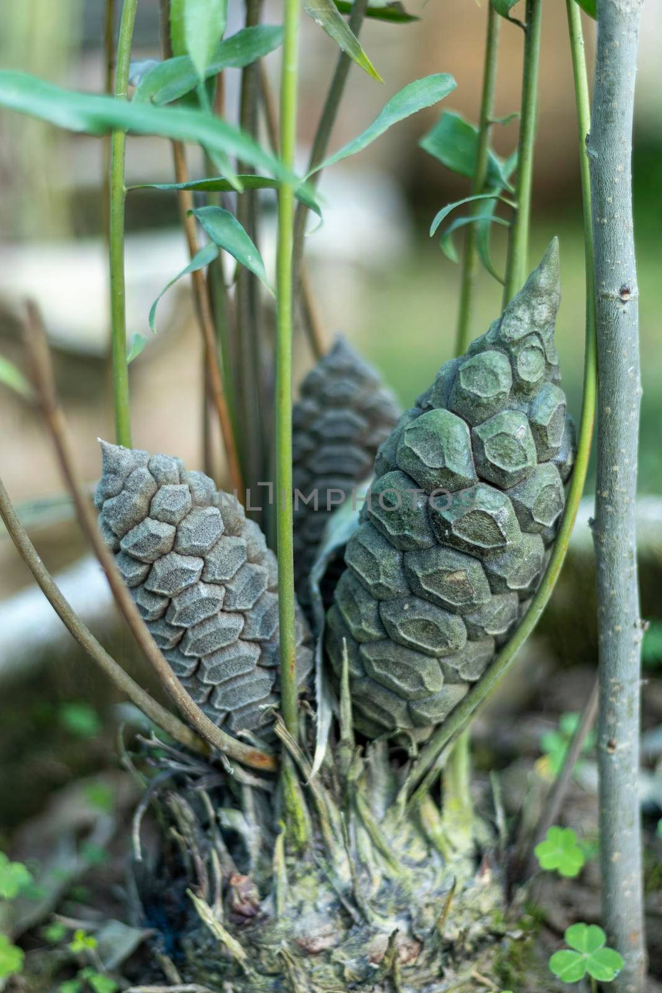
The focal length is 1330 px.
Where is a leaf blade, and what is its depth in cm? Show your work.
Pixel: (397, 112)
Endpoints: (309, 174), (450, 74)
Size in pixels = sqrt((450 - 309)**2 + (174 - 74)**2) = 173 px
True size ~ 4.6 cm
Distance from the camera = focal length * true size / size in pixels = 1330 * 4.6 / 173 = 35.4 cm
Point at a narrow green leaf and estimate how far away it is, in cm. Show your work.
Pixel: (228, 187)
Endpoints: (129, 187), (314, 195)
Size in pixels = sqrt((314 - 129)**2 + (195 - 187)**2) = 185 px
True size ~ 5.2 cm
Distance from the camera = focal length * true size / size in pixels = 1330 * 5.2 / 185 = 37.4 cm
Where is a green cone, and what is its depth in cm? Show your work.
Pixel: (456, 522)
Endpoints: (377, 733), (556, 244)
Size in pixels = sqrt((556 - 377)**2 + (733 - 244)**2) = 521 px
True size ~ 14.9 cm
Distance from the camera = focal length * true size / size in pixels = 1330 * 14.9 / 521 = 38.0 cm
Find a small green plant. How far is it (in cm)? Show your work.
Pixel: (585, 956)
Endpoints: (554, 952), (622, 961)
Size in pixels = sqrt((622 - 554)**2 + (961 - 952)**2) = 69 px
True size ~ 2.1 cm
Distance from the camera = focal length * true size / size in pixels = 1330 * 2.1 / 69 = 40.5 cm
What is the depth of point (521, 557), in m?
0.38
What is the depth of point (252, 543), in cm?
40.3
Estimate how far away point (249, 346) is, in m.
0.46
